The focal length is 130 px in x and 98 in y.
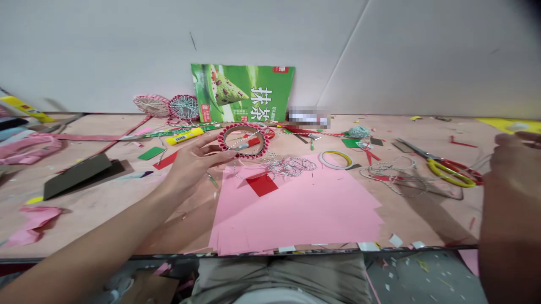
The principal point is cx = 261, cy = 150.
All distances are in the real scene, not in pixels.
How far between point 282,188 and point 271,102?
394 millimetres

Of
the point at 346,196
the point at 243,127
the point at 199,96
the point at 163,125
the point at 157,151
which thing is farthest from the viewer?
the point at 163,125

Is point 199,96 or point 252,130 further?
point 199,96

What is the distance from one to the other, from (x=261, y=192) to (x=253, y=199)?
26 millimetres

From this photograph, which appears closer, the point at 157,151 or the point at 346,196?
the point at 346,196

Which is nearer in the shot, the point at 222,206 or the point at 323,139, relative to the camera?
the point at 222,206

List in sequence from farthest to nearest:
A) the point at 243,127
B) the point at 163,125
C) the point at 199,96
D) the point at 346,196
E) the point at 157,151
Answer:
the point at 163,125 → the point at 199,96 → the point at 157,151 → the point at 346,196 → the point at 243,127

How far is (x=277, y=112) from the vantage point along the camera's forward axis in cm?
51.5

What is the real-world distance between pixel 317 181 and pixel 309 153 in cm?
12.1

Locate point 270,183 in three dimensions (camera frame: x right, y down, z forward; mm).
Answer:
(21, 105, 325)

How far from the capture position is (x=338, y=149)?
43.6 cm

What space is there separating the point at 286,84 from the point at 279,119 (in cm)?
15.5

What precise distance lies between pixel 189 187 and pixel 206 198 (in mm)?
100

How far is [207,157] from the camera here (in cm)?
21.9

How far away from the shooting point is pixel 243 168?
35.9 centimetres

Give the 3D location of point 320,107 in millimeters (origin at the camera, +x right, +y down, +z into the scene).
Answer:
(246, -242, 556)

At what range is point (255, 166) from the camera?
36.7 centimetres

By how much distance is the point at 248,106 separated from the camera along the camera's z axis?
0.498 meters

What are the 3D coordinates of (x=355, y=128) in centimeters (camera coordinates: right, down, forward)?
(33.7, -11.0, 47.9)

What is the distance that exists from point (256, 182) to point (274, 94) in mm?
399

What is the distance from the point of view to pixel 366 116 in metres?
0.630

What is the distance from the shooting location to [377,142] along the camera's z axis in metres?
0.482

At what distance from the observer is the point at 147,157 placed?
1.266ft
